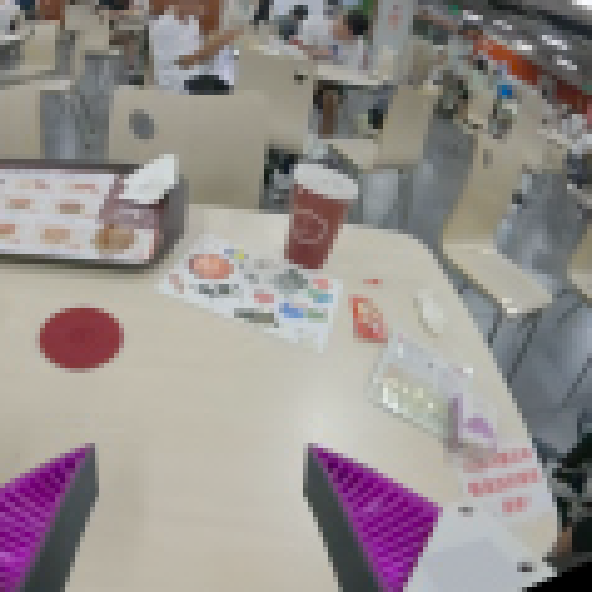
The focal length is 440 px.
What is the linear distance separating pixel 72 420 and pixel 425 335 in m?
0.439

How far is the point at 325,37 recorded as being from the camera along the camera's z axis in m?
2.655

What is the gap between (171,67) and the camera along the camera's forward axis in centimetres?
227.6

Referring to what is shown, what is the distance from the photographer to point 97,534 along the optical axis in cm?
26.8

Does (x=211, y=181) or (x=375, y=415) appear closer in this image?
(x=375, y=415)

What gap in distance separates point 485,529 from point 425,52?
21.416 ft

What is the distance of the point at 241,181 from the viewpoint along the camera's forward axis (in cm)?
97.2

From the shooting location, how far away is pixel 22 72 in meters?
2.451

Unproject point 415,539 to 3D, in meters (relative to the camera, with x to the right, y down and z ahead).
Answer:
(0.033, 0.061, 0.095)

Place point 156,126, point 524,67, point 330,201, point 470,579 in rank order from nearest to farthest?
point 470,579 < point 330,201 < point 156,126 < point 524,67

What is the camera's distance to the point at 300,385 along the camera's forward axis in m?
0.446

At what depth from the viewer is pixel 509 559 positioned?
0.248ft

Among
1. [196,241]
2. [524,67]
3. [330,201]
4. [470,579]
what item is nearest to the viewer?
[470,579]

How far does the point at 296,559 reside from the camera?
0.297m

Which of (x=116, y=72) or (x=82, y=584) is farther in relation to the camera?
(x=116, y=72)

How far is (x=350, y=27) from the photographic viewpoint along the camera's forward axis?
244.5 cm

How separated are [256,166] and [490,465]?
796 mm

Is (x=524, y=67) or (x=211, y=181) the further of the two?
(x=524, y=67)

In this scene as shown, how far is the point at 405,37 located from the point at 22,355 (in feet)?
22.426

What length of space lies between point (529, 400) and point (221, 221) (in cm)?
168.4

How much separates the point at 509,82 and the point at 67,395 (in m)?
6.511

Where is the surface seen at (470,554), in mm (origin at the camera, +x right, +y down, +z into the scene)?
(44, 58, 81)

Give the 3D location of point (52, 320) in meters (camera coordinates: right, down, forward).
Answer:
(-0.261, 0.028, 0.418)
